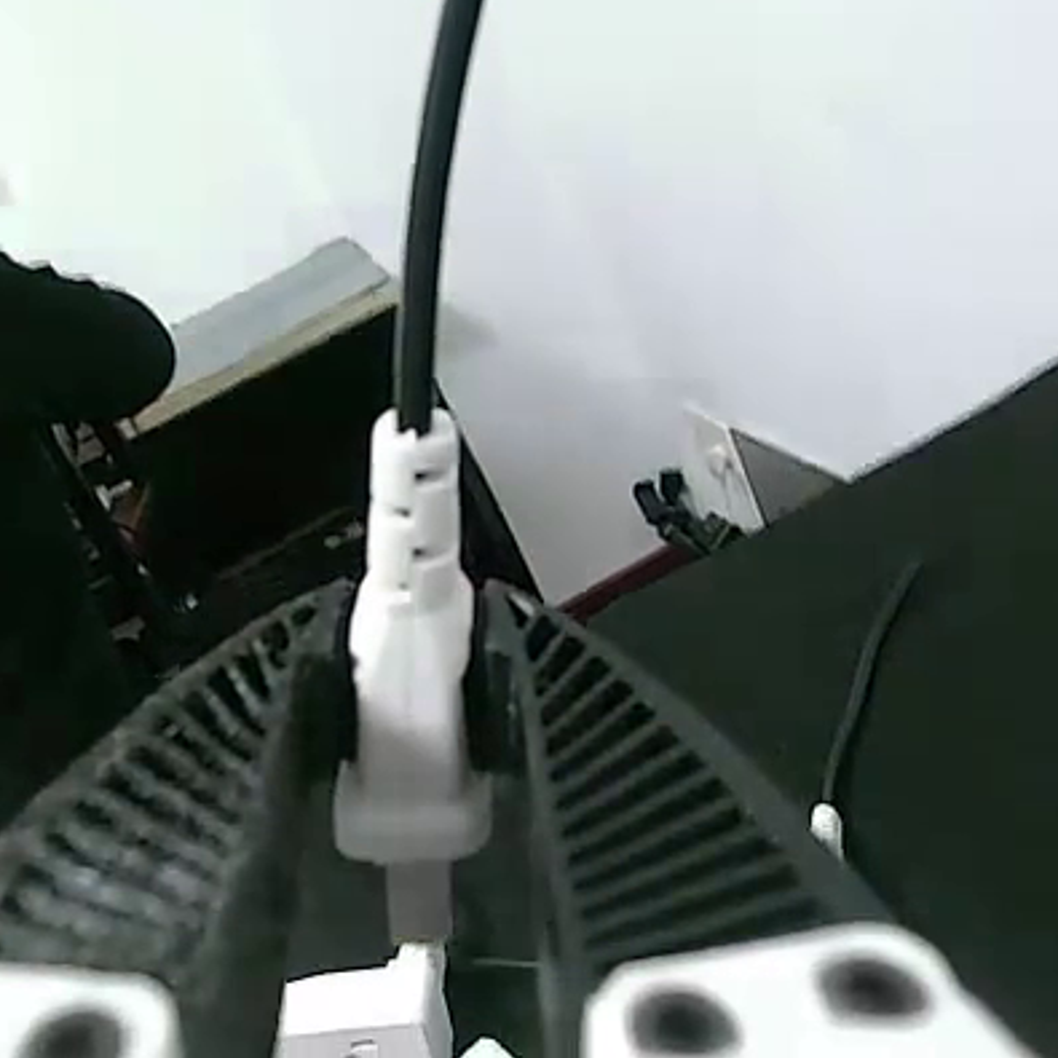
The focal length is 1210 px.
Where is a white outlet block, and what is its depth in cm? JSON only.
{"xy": [711, 462], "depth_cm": 140.6}
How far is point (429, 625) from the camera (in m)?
0.118
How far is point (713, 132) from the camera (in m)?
1.020
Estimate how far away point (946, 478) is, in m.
0.456
